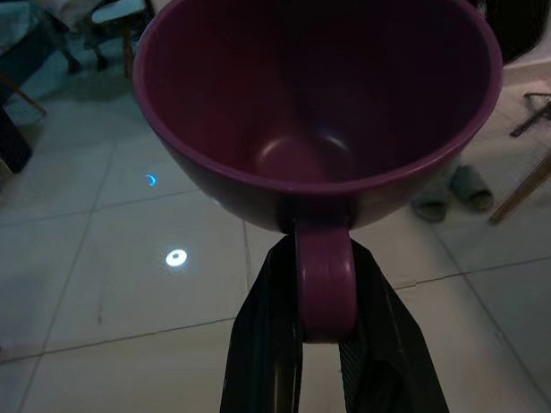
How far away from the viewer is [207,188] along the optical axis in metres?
0.080

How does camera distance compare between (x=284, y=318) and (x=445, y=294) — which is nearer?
(x=284, y=318)

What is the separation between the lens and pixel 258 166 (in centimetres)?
15.0

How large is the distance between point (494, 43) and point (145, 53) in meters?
0.083

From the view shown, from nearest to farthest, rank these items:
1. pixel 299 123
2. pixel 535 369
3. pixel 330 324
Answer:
pixel 330 324 → pixel 299 123 → pixel 535 369

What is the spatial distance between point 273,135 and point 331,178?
3.1cm

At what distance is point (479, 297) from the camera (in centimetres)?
87.0

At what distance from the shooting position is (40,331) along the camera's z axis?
35.27 inches

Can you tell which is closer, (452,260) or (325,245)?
(325,245)

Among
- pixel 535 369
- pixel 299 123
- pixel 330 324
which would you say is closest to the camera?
pixel 330 324

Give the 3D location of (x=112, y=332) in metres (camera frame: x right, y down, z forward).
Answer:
(-0.393, 0.304, 0.872)

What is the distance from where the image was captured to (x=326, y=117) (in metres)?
0.153

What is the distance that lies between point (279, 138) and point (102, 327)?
901 millimetres

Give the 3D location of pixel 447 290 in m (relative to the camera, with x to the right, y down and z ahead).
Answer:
(0.420, 0.206, 0.887)

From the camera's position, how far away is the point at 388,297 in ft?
0.255

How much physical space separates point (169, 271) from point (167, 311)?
12.5 cm

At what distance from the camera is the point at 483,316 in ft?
2.747

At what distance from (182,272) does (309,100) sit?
0.900 m

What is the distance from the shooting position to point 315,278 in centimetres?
6.8

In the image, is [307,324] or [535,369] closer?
[307,324]

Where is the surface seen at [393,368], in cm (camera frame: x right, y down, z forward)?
(2.1, 3.0, 6.6)

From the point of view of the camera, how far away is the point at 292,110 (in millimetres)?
153

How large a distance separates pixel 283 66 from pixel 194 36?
4.6 centimetres
